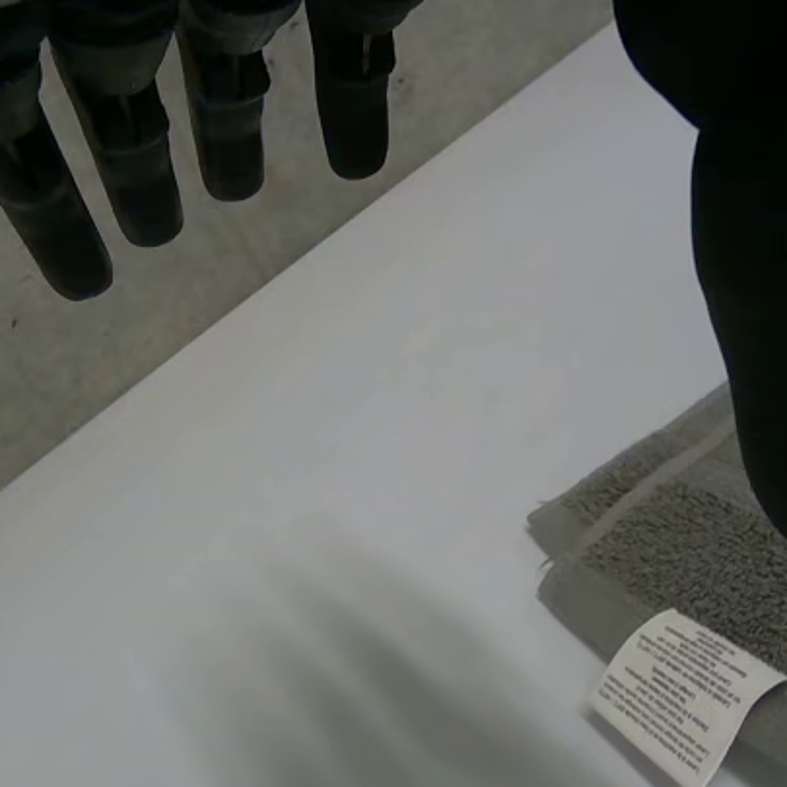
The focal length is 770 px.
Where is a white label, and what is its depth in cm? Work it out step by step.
Location: (681, 688)
Endpoints: (622, 645), (736, 733)
Apparent size = sqrt((736 - 622)^2 + (733 - 645)^2) = 144 px
Actual size: about 4.2 cm
Distance = focal length * actual size / apparent size = 770 * 4.2 / 144 = 22.5 cm
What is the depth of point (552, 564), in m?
0.28
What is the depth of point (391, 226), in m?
0.66
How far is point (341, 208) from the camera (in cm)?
73.0
